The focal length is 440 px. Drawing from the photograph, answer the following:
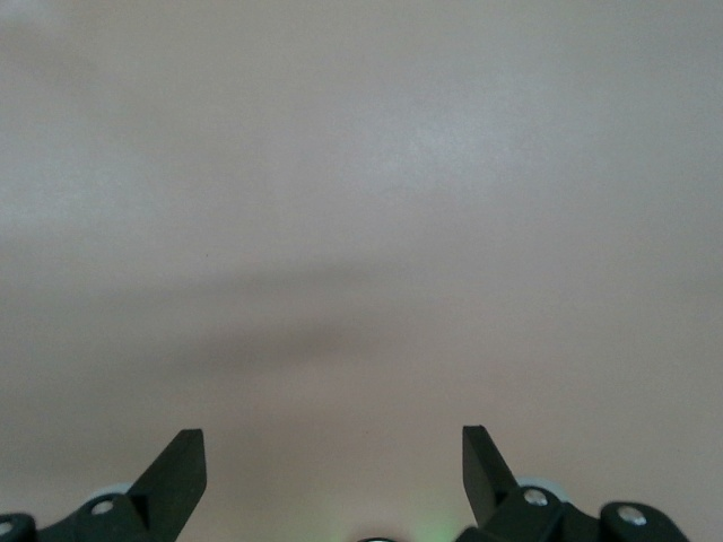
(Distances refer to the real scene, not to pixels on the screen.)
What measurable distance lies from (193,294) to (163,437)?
243 millimetres

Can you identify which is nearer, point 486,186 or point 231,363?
point 486,186

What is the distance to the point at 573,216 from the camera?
617mm

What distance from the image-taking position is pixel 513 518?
0.099m

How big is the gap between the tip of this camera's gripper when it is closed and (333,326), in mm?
491

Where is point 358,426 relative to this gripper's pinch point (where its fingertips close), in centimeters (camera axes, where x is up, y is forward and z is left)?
(-17.9, 51.5, -0.2)

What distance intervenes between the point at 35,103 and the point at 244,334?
0.436 m

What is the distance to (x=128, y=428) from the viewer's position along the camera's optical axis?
687mm

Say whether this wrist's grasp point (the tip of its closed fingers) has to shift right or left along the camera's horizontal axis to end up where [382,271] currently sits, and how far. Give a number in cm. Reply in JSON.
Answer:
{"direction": "right", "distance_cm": 3.7}

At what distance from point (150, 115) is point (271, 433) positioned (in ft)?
1.646

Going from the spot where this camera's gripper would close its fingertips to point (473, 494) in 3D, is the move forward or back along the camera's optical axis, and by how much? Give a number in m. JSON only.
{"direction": "back", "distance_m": 0.031}

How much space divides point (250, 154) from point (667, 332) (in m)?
0.661

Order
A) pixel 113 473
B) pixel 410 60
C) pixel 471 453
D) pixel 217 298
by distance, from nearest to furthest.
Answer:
1. pixel 471 453
2. pixel 410 60
3. pixel 217 298
4. pixel 113 473

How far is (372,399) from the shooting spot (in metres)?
0.671

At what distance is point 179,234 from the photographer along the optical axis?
0.633 m

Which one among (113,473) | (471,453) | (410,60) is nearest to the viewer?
(471,453)

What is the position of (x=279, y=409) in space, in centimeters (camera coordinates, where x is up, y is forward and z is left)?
(-21.2, 67.7, 13.1)

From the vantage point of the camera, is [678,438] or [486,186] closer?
[486,186]

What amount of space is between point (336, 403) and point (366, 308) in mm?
158

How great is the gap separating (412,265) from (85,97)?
51.6 centimetres

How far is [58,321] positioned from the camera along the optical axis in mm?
658

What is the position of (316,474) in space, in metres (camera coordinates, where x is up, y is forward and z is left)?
(-0.323, 0.694, 0.076)

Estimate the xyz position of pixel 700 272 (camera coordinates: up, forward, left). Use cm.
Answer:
(0.0, 62.5, -48.6)

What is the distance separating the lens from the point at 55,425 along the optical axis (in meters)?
0.688

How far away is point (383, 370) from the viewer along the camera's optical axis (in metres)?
0.663

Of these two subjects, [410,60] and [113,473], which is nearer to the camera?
[410,60]

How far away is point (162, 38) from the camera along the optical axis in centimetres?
58.9
